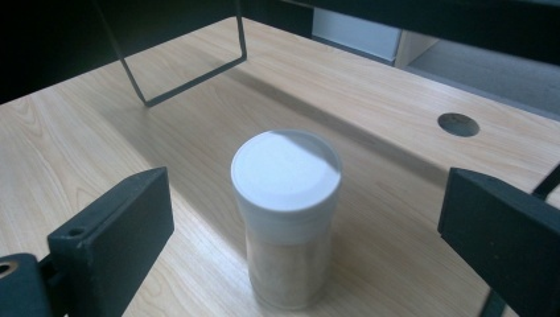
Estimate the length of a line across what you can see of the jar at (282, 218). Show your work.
Real span ≈ 6.6 cm
Endpoints: (241, 212), (330, 226)
Span in pixels = sqrt((330 - 241)^2 + (226 - 212)^2) = 90 px
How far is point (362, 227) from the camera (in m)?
0.351
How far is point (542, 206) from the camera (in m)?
0.072
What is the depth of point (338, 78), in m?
0.618
